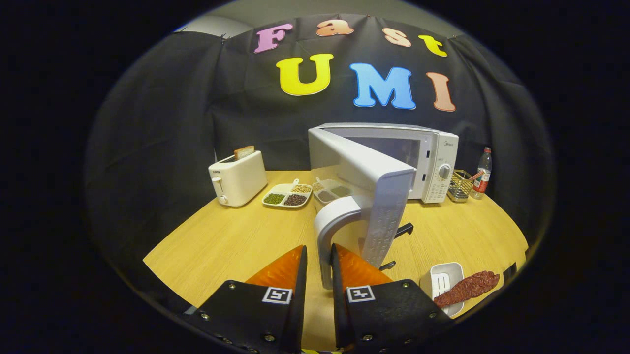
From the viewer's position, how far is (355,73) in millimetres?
618

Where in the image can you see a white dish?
(445, 280)

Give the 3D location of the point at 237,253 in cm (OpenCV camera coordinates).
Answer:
(-17.5, 17.4, 28.2)

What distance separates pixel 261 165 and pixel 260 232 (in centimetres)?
32.5

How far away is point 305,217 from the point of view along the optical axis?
0.423m

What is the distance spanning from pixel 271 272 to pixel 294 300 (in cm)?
3.5

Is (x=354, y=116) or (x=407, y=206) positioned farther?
(x=354, y=116)

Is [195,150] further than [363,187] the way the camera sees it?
Yes

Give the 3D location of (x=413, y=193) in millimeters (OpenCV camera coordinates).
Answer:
(268, 33, 408)

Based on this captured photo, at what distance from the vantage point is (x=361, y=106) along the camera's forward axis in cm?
69.2

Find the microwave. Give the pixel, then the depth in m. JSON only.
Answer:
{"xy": [432, 162], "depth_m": 0.337}

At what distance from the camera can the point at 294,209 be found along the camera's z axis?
1.516 ft

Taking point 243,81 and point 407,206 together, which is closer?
point 407,206

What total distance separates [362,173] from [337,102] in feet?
2.441

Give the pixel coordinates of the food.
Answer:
(467, 287)

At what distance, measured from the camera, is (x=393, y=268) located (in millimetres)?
231

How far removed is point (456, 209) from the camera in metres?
0.347

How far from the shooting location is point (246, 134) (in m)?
0.803

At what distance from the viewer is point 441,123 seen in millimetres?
624

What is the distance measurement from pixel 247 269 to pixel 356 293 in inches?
10.57

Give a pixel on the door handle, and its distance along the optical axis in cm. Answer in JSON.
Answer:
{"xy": [327, 236], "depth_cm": 12.1}

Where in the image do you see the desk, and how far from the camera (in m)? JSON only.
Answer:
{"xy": [236, 241], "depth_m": 0.320}
